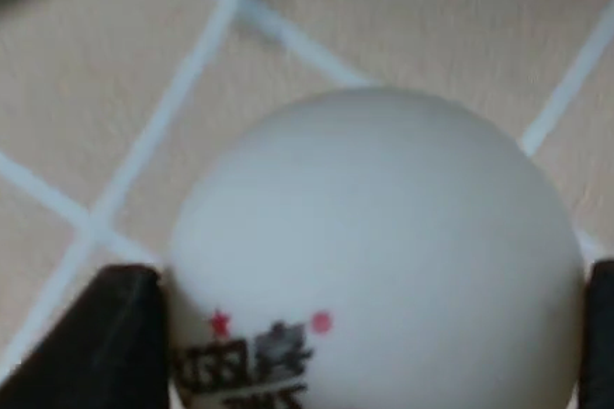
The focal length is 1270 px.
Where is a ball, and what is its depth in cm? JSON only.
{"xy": [374, 276], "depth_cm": 10.1}
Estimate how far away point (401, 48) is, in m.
0.19
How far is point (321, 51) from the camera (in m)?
0.19
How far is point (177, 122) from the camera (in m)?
0.19
